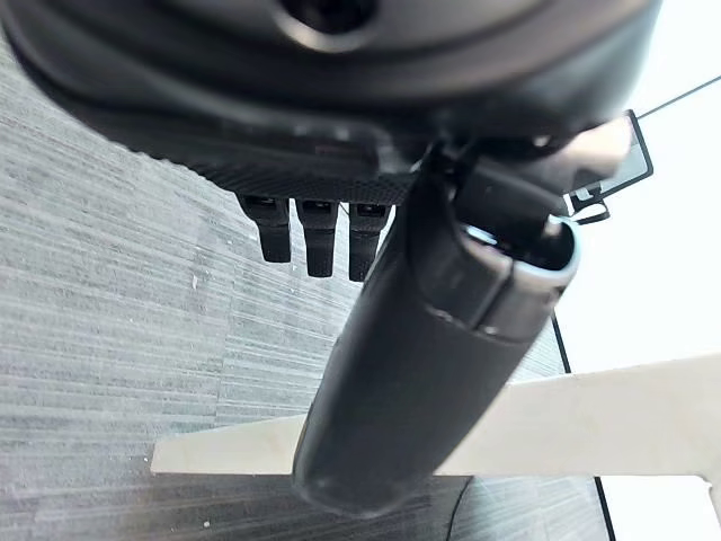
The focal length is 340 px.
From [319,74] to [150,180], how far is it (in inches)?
34.62

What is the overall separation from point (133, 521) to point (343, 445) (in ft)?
2.24

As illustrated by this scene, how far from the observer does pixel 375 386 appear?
0.208 feet

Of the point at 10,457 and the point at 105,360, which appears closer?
the point at 10,457

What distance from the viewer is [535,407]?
0.647 ft

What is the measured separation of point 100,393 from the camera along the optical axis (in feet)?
1.83

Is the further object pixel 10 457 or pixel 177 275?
pixel 177 275

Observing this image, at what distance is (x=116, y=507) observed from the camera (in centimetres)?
52.3

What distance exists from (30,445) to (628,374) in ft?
2.36

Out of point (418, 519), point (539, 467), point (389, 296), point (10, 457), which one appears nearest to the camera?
point (389, 296)

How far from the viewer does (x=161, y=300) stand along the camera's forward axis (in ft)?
2.22

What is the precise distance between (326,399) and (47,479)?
663 mm

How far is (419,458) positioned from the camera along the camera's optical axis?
0.07 m

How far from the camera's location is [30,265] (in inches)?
21.76

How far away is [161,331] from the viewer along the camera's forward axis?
0.66 metres

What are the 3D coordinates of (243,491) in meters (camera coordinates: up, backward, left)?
(-0.404, -0.661, 0.256)

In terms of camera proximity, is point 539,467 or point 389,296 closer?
point 389,296

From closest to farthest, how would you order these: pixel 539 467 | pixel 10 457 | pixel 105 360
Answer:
pixel 539 467 → pixel 10 457 → pixel 105 360

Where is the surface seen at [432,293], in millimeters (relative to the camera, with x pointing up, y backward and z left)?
(-2, -54, -9)

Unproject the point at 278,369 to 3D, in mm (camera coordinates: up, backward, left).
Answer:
(-203, -809, 230)

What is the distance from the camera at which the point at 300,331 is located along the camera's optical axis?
89.3cm

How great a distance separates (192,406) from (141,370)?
0.367 feet

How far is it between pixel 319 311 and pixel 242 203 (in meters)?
0.87
